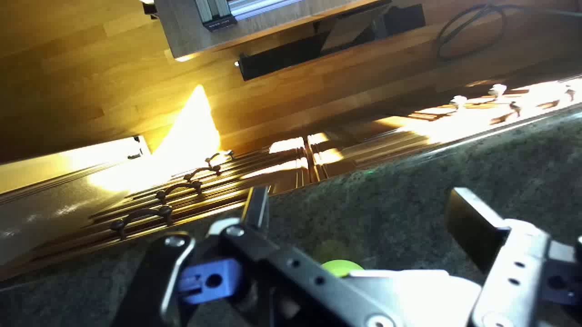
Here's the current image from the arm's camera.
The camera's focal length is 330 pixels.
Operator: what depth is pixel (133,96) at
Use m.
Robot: 1.236 metres.
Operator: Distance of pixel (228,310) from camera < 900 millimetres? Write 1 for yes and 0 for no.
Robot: 1
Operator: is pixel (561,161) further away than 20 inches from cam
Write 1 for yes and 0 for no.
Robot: 0
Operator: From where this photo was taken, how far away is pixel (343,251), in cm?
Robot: 37.3 centimetres.
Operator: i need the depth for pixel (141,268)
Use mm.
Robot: 95 millimetres.
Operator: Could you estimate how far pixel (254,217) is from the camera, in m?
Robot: 0.128 metres.
